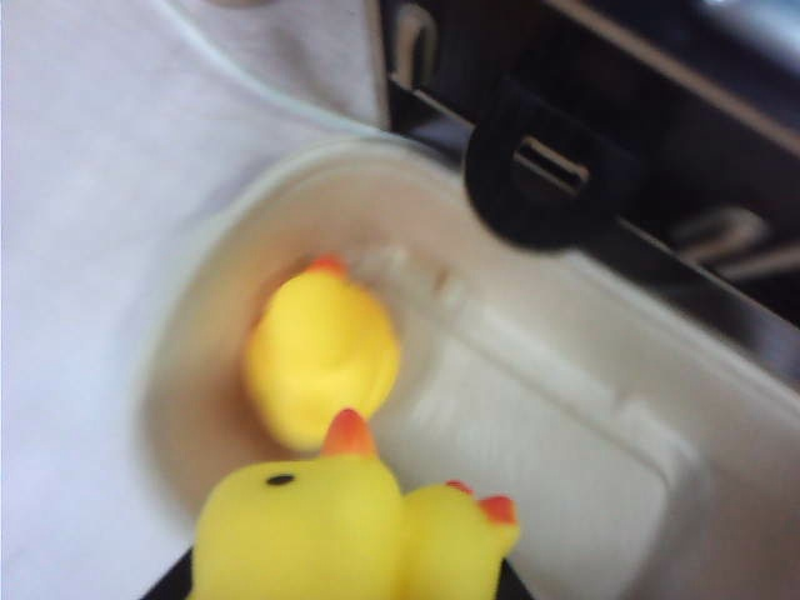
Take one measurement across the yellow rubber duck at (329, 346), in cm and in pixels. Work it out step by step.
Physical size ≈ 4.8 cm
Opposite edges: (254, 401), (384, 308)
Size in the image = √((384 − 254)² + (401 − 308)²) = 160 px
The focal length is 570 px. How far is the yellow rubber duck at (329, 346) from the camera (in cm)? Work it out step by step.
Depth = focal length × physical size ÷ size in the image = 570 × 4.8 ÷ 160 = 17.1 cm
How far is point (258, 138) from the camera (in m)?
0.20
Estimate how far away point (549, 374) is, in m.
0.19
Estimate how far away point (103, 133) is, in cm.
20.5
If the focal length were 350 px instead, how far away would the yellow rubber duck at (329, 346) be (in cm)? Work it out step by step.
Depth = focal length × physical size ÷ size in the image = 350 × 4.8 ÷ 160 = 10.5 cm
